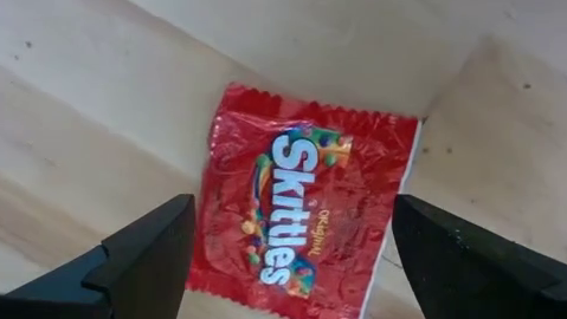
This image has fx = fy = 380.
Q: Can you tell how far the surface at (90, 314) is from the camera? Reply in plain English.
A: The surface at (90, 314) appears at a camera distance of 5.4 cm.
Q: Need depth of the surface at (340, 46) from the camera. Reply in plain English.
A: The estimated depth of the surface at (340, 46) from the camera is 11.9 cm.
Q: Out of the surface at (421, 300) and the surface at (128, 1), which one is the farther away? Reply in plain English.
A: Of the pair the surface at (421, 300) and the surface at (128, 1), the one farther out is the surface at (128, 1).
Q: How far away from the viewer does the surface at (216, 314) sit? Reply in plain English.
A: The surface at (216, 314) lies at roughly 15.8 cm from the camera.
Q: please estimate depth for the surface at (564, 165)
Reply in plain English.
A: Measured from the camera, the surface at (564, 165) is 11.9 cm away.
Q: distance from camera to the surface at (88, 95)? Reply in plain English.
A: The camera depth at the surface at (88, 95) is 13.8 cm.
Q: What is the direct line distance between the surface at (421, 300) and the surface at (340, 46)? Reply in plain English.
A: In the real scene, the surface at (421, 300) and the surface at (340, 46) are separated by 7.5 cm, point to point.
